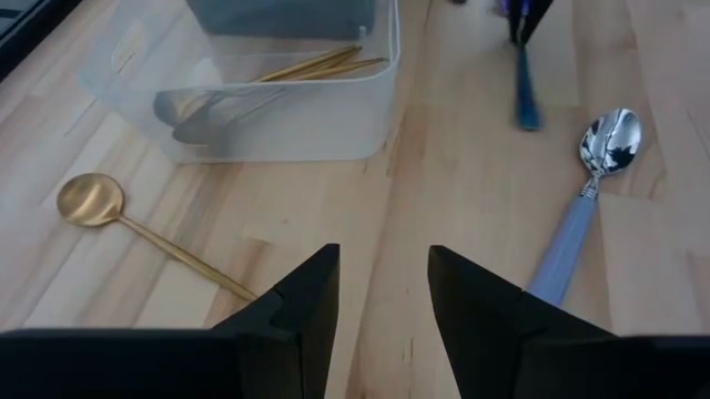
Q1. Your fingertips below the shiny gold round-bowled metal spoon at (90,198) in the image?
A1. Yep

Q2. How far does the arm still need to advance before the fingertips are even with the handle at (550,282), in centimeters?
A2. Roughly 8 centimeters

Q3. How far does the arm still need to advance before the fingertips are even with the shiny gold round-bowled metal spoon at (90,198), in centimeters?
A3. Roughly 14 centimeters

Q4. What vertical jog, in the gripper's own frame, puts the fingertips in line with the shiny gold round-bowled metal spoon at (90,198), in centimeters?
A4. Down 3 centimeters

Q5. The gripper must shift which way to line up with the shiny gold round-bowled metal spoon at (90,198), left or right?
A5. Left

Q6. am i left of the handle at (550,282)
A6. Yep

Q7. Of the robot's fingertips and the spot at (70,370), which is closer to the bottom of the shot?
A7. The spot at (70,370)

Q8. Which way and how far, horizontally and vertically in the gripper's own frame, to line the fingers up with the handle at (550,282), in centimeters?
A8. Right 10 centimeters; down 6 centimeters

